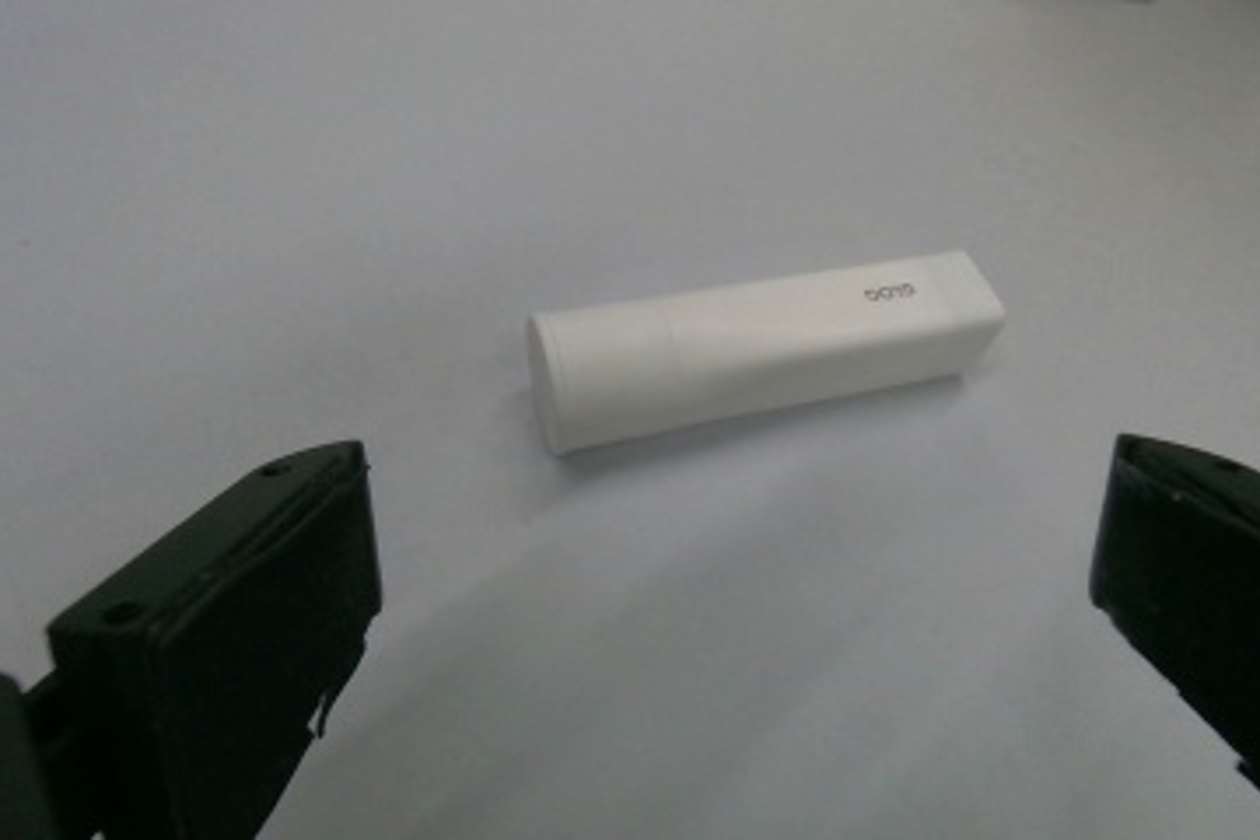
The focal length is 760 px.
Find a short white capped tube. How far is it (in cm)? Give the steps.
Location: (764, 348)
Edges: (532, 386), (1003, 316)
Apparent size = sqrt((1003 - 532)^2 + (386 - 316)^2) = 476 px
Physical size: about 9.1 cm
Distance = focal length * physical size / apparent size = 760 * 9.1 / 476 = 14.5 cm
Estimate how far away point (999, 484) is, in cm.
14.9
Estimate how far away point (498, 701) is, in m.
0.119
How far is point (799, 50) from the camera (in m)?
0.221
